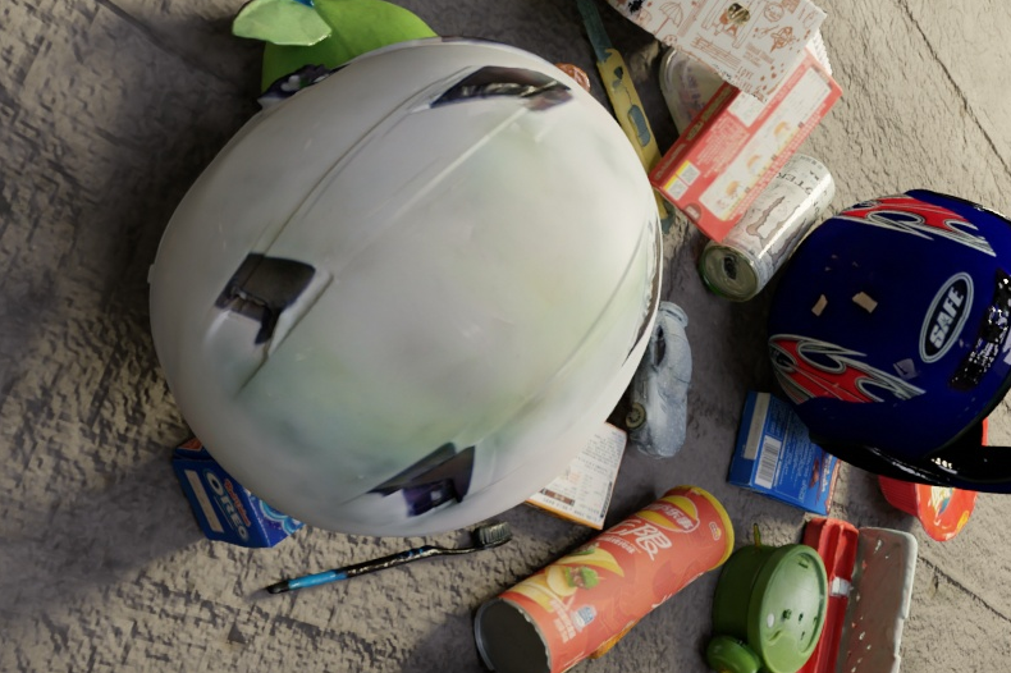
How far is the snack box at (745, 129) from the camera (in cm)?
88.8
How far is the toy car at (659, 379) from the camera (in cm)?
89.0
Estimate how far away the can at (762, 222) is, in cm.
98.7
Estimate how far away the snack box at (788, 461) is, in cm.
108.1
